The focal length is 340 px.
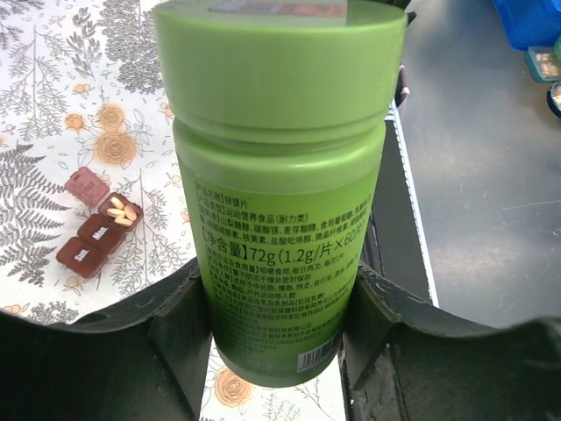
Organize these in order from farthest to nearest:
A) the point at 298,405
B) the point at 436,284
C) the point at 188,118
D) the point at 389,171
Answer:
the point at 389,171
the point at 436,284
the point at 298,405
the point at 188,118

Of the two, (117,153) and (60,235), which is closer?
(60,235)

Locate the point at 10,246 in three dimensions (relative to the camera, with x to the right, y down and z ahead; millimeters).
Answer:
(-271, 33, 338)

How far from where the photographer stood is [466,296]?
0.425m

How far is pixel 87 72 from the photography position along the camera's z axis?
41.1 cm

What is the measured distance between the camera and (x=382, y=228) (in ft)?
1.405

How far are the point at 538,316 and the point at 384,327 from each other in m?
0.485

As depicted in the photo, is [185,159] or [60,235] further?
[60,235]

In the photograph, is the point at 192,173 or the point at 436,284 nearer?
the point at 192,173

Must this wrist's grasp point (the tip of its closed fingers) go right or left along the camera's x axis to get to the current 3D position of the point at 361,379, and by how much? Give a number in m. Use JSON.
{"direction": "right", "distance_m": 0.026}

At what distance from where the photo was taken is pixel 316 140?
2.38 inches

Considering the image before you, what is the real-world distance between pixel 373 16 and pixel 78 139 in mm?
411

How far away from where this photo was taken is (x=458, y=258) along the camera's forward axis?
440mm

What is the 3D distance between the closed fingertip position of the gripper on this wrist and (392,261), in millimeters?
303

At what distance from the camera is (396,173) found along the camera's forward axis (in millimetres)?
456

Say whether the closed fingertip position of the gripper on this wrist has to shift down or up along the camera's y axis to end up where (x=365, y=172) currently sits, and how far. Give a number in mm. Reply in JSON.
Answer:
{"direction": "up", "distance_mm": 28}

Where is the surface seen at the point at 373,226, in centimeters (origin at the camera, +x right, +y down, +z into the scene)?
(11.6, 1.6, 42.9)

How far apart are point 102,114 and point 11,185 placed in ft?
0.401

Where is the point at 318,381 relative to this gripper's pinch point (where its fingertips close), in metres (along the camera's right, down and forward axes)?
(0.041, 0.159, 0.213)

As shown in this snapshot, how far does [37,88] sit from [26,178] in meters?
0.113

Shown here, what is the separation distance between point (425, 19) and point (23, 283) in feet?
2.195

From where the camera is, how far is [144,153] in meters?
0.396

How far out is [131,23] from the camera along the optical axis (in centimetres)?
44.5

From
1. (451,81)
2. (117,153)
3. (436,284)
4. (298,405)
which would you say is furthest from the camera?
(451,81)

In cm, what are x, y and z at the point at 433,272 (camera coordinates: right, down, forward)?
(19.0, 7.3, 42.6)

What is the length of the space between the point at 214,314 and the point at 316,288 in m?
0.038

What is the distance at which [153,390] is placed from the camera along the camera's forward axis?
74mm
